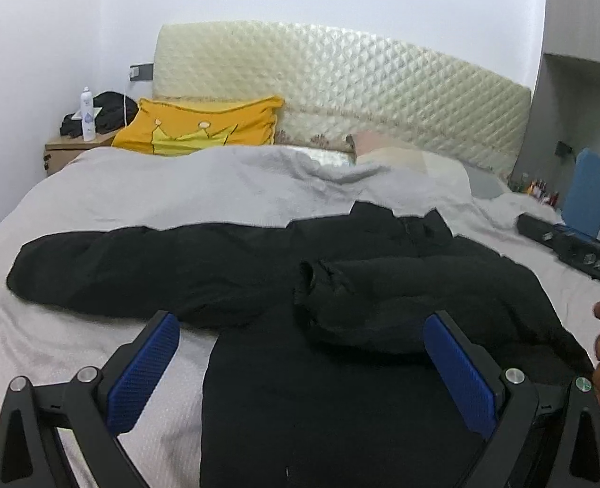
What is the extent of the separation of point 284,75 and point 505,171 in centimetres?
107.4

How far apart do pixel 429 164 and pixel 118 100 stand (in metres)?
1.379

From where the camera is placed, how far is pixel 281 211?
0.589 metres

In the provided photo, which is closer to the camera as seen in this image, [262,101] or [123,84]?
[262,101]

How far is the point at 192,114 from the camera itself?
969 millimetres

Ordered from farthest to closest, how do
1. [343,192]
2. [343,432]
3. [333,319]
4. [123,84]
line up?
[123,84], [343,192], [333,319], [343,432]

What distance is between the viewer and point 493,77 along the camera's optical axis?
873mm

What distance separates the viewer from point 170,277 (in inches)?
13.69

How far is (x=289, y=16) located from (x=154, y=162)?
790mm

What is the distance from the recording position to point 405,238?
499 mm

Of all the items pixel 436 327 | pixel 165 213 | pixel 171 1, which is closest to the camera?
pixel 436 327

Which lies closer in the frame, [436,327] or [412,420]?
[436,327]

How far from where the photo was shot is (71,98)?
96.5 centimetres

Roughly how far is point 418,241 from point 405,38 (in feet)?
3.090

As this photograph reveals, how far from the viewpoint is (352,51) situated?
923 millimetres

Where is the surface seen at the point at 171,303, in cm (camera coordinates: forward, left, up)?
(32.7, 15.5, -7.3)

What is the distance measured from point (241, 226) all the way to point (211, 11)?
1081 mm

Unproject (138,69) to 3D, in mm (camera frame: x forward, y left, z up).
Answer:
(1064, 786, 829)

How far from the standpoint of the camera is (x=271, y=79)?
0.993 metres

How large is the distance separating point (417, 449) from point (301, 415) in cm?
11.2

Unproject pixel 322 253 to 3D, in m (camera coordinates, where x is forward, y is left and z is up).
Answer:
(0.443, -0.034, -0.014)

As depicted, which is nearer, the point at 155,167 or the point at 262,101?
the point at 155,167

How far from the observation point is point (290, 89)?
101.0cm
